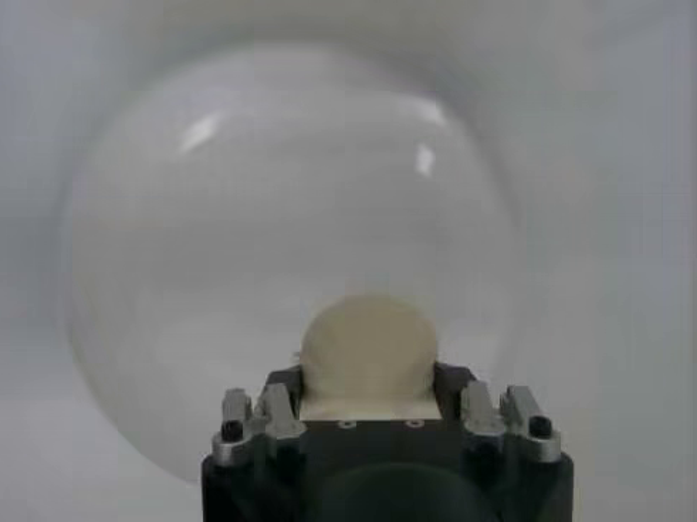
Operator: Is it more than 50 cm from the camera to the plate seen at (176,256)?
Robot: No.
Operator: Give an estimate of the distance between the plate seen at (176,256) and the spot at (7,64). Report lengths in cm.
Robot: 16.3 cm.
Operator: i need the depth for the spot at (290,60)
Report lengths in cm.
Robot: 32.0 cm.
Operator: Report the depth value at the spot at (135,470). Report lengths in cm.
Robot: 32.4 cm.
